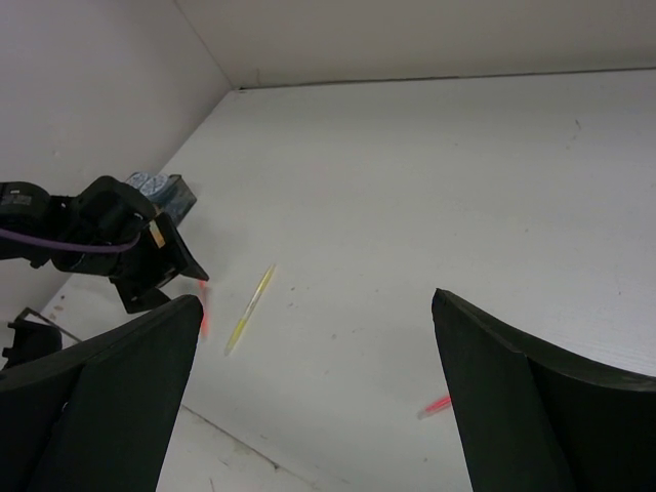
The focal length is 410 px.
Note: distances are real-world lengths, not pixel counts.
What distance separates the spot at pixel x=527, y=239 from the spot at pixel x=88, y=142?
Approximately 858mm
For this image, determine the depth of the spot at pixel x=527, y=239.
Approximately 497mm
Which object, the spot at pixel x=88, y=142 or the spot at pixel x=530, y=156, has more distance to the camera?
The spot at pixel x=88, y=142
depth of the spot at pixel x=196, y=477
Approximately 471mm
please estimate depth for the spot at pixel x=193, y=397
Approximately 540mm
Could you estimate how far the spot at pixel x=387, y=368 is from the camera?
Approximately 465mm
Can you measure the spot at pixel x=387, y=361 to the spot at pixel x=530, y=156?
Approximately 355mm
